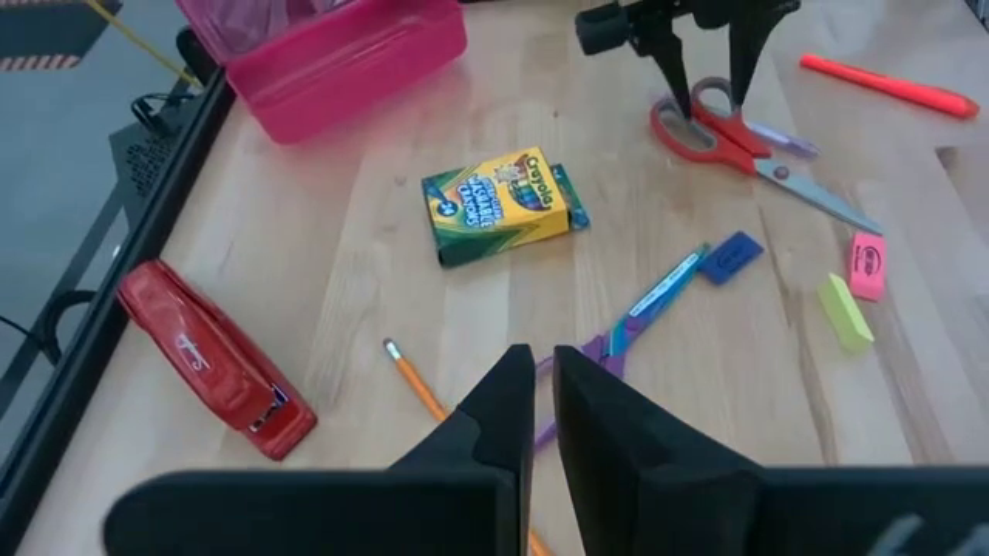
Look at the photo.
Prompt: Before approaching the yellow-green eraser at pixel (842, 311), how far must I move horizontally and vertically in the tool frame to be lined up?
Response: 7.9 inches to the right; 2.6 inches down

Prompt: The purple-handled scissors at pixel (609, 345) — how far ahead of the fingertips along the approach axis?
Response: 7.7 inches

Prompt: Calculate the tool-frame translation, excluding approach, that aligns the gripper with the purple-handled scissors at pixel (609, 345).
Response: 2.4 inches to the right; 3.7 inches down

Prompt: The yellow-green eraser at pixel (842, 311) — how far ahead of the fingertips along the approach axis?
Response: 7.3 inches

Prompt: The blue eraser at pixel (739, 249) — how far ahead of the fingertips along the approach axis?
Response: 9.3 inches

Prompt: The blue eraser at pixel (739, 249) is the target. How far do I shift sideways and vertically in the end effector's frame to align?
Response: 6.1 inches to the right; 1.6 inches down

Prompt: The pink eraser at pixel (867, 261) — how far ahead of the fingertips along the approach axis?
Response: 8.6 inches

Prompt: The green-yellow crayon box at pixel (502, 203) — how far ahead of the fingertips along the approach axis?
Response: 10.5 inches

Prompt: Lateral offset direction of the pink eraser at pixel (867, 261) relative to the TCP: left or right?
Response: Right

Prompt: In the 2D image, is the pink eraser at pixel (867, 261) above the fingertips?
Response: Yes

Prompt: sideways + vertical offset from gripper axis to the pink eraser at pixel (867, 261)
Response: 9.2 inches to the right; 1.7 inches down

